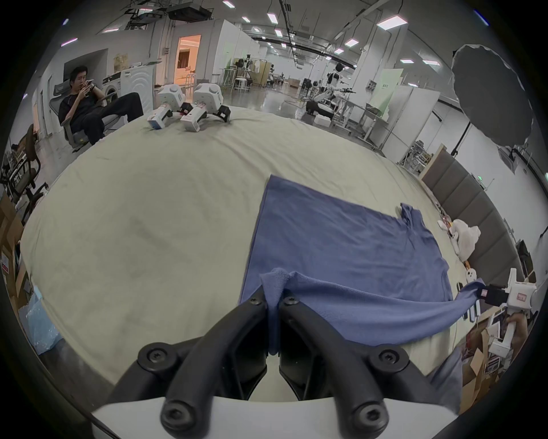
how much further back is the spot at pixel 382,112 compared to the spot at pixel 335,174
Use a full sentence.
From the viewpoint, the spot at pixel 382,112 is farther than the spot at pixel 335,174 by approximately 198 cm.

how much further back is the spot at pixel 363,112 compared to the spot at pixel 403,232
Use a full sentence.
From the viewpoint, the spot at pixel 363,112 is farther than the spot at pixel 403,232 by approximately 301 cm.

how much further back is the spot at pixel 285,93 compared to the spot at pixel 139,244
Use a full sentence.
From the viewpoint, the spot at pixel 285,93 is farther than the spot at pixel 139,244 by approximately 450 cm.

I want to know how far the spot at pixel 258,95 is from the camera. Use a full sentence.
From the lens, the spot at pixel 258,95 is about 385 cm away.

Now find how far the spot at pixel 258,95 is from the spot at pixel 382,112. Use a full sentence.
The spot at pixel 382,112 and the spot at pixel 258,95 sit about 341 cm from each other.

